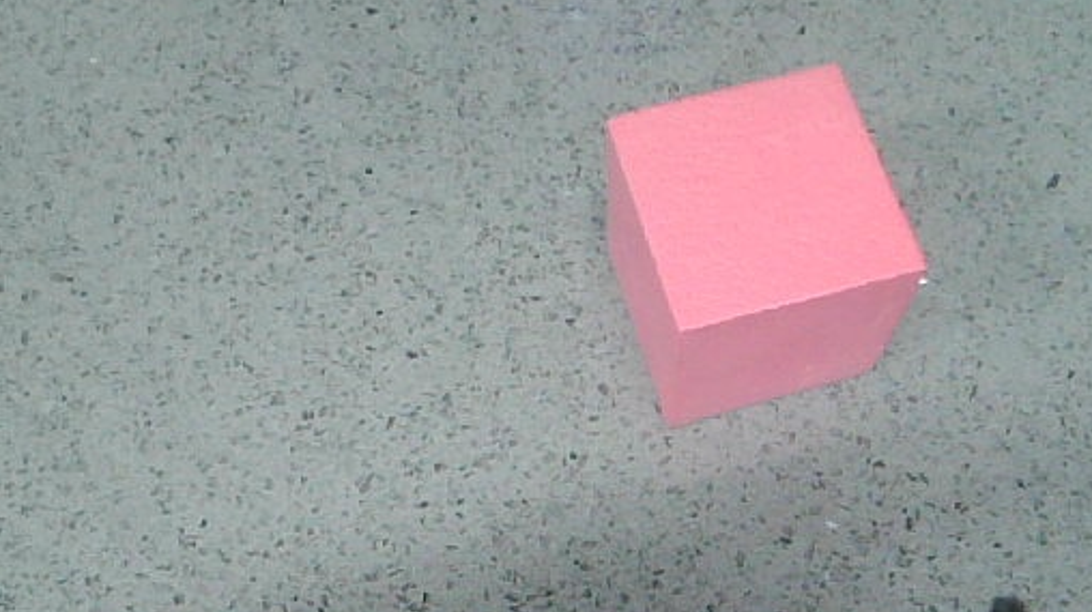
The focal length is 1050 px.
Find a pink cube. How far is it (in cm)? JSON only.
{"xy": [768, 260], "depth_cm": 23.8}
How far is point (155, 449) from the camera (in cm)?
27.9
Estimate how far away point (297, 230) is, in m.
0.302
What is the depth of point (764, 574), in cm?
27.2
